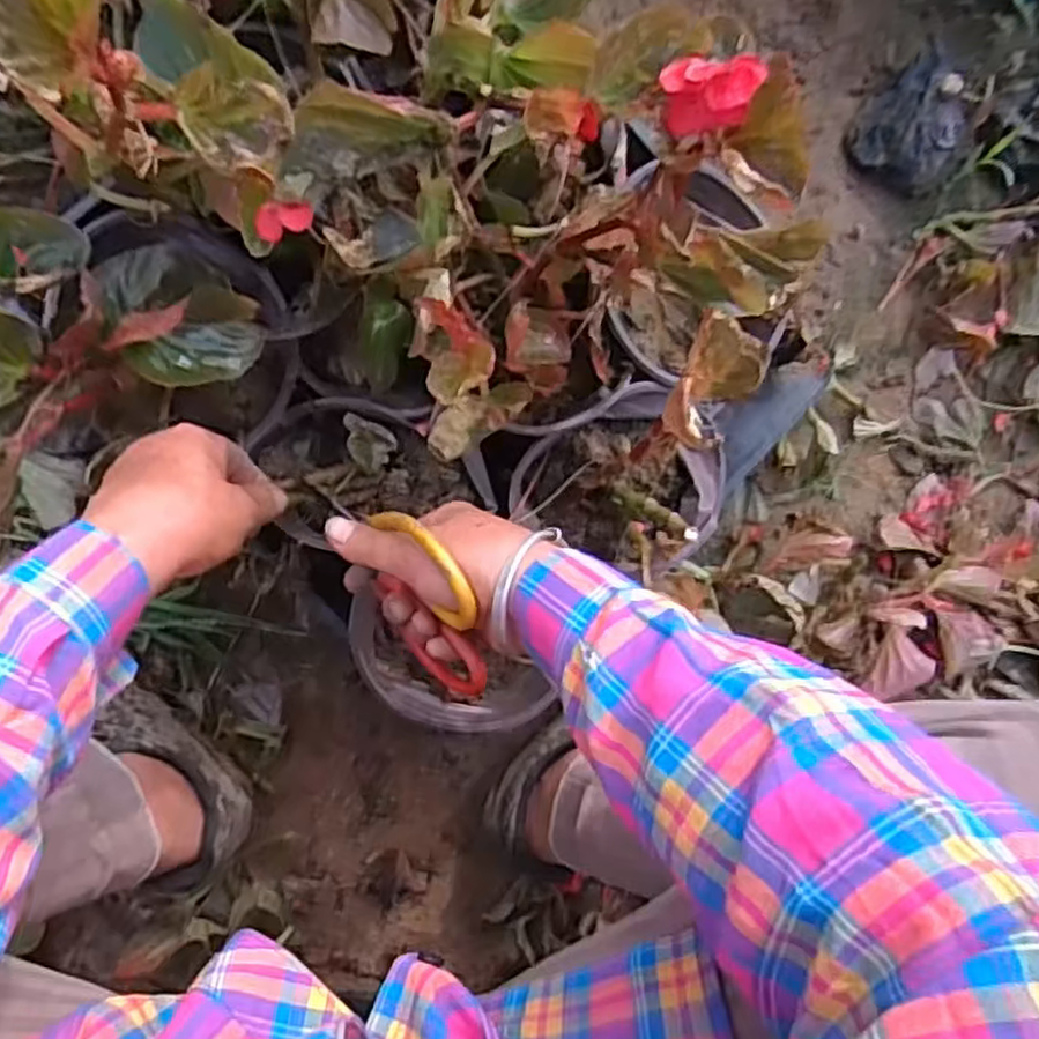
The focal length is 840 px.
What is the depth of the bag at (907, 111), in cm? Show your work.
Endpoints: (857, 171), (963, 75)
Actual span ≈ 12.0 cm
Apparent span = √((963 − 857)² + (171 − 75)²) = 143 px
Distance = focal length × actual span / apparent span = 840 × 12.0 / 143 = 70.5 cm
